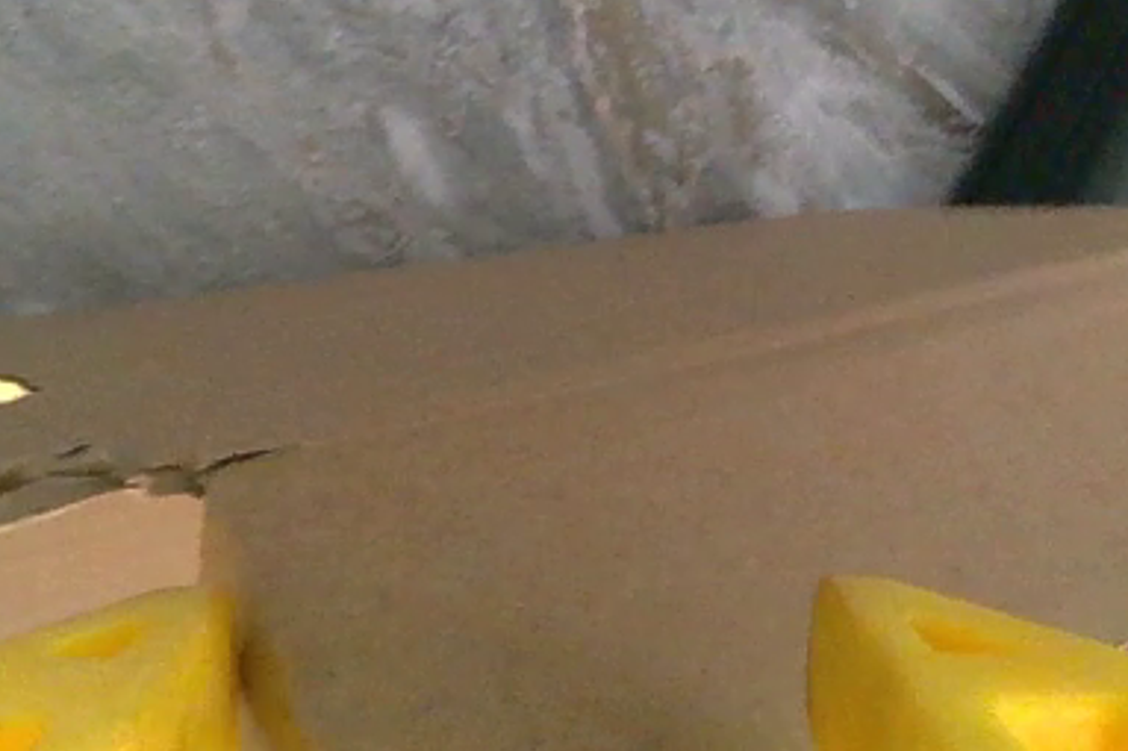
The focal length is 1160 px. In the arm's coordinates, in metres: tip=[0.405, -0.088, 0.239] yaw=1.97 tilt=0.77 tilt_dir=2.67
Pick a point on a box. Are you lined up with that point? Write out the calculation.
Box: pixel (525, 505)
Where the gripper would land if lowered vertically: (463, 618)
Error right in the picture ≈ 0.013 m
Error up in the picture ≈ 0.007 m
Picture right, in the arm's axes = (cos(yaw), sin(yaw)) = (cos(1.97), sin(1.97)) = (-0.389, 0.921)
Picture up, in the arm's axes = (-sin(yaw), cos(yaw)) = (-0.921, -0.389)
Move = error right * picture right + error up * picture up = 0.013 * (-0.389, 0.921) + 0.007 * (-0.921, -0.389) = (-0.012, 0.009) m
Target = tip + move = (0.405, -0.088) + (-0.012, 0.009) = (0.393, -0.079) m
Length of the move = sqrt((-0.012)^2 + 0.009^2) = 0.015 m
Lined up (within 0.02 m)? 0.015 < 0.02, so yes
